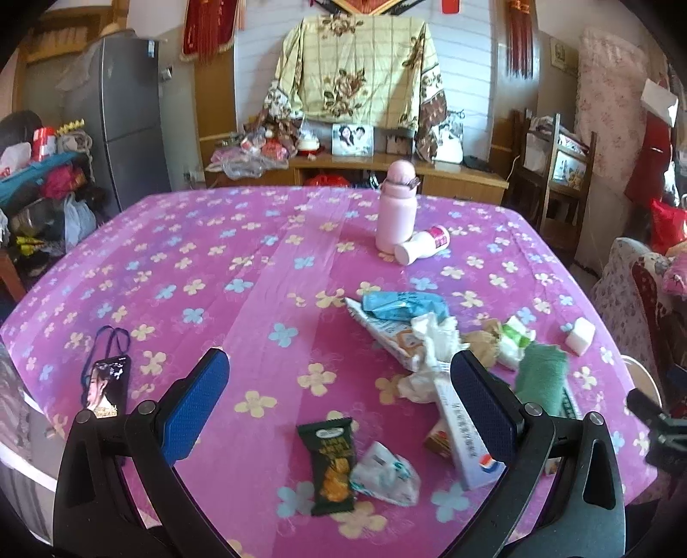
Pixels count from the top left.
closer to camera: the crumpled white wrapper @ (387,472) or the pink bottle @ (397,206)? Use a full sentence.
Weighing the crumpled white wrapper @ (387,472) against the pink bottle @ (397,206) for camera distance, the nearer is the crumpled white wrapper.
Quick one: depth of the pink flowered tablecloth @ (215,258)? Round it. Use a full sentence.
The distance between the lens and the pink flowered tablecloth @ (215,258) is 48 centimeters.
Determine whether the white bottle @ (423,245) or the dark snack packet @ (331,464) is closer to the camera. Use a full sentence.
Comparing the white bottle @ (423,245) with the dark snack packet @ (331,464), the nearer to the camera is the dark snack packet.
I need to know which of the long white box @ (464,429) and the blue packet @ (399,305) is farther from the camera. Use a full sentence.
Between the long white box @ (464,429) and the blue packet @ (399,305), the more distant from the lens is the blue packet.
Find the depth of the green cloth @ (541,374). Round it. Use a full sentence.
The distance between the lens and the green cloth @ (541,374) is 19 centimeters.
I need to know which is nearer the camera, the spot at pixel (208,196) or the spot at pixel (262,498). Use a full sentence.
Depth-wise, of the spot at pixel (208,196) and the spot at pixel (262,498), the nearer is the spot at pixel (262,498).
Using depth, how far is the pink bottle @ (397,206) from the pink flowered tablecloth @ (215,258)? Round it. Use a full sentence.
The straight-line distance between the pink bottle @ (397,206) and the pink flowered tablecloth @ (215,258) is 35 centimeters.
Okay, the spot at pixel (458,157) versus the spot at pixel (149,222): which one's closer to the camera? Use a full sentence.
From the camera's viewpoint, the closer of the spot at pixel (458,157) and the spot at pixel (149,222) is the spot at pixel (149,222).
